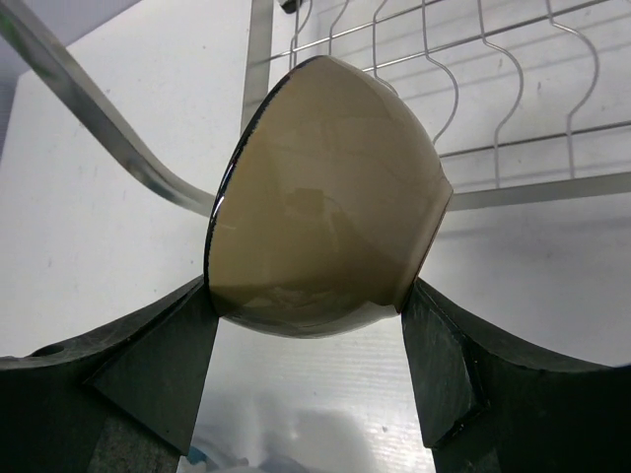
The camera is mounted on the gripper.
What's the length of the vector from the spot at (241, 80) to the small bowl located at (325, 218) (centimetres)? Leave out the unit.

37.4

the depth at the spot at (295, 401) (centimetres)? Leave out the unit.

31.1

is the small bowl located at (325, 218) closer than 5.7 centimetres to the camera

no

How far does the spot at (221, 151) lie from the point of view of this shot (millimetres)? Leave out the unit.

419

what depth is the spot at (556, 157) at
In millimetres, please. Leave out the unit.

261

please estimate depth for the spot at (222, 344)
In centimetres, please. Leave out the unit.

35.8

